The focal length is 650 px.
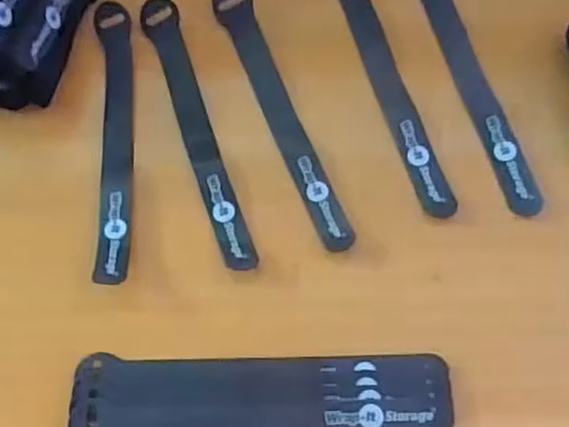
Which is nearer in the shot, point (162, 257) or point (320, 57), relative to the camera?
point (162, 257)

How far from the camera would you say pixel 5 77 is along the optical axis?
40.3 cm

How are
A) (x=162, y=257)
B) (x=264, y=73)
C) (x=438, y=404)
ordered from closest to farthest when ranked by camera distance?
(x=438, y=404) → (x=162, y=257) → (x=264, y=73)

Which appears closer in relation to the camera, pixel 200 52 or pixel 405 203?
pixel 405 203

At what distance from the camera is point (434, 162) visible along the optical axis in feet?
1.329

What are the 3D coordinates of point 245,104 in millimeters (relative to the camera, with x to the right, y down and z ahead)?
(-25, -71, 427)

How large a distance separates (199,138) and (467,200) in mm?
171

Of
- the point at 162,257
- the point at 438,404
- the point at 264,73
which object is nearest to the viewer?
the point at 438,404

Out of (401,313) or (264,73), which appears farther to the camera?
(264,73)

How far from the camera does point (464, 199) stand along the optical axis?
396 mm

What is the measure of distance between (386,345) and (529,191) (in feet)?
0.424

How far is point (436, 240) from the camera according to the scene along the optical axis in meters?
0.385

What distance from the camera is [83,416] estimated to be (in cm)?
34.2

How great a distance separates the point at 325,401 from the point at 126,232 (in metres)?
0.151

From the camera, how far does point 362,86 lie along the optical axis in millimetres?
428

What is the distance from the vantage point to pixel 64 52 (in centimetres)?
42.9

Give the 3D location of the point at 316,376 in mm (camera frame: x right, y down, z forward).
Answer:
(17, 89, 351)

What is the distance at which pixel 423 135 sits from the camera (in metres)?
0.413

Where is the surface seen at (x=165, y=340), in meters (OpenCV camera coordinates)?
(-0.067, 0.072, 0.364)

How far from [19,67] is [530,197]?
1.047 feet

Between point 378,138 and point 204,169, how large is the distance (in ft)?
0.364

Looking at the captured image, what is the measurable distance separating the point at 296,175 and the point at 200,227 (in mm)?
67

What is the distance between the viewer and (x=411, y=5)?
1.512 feet
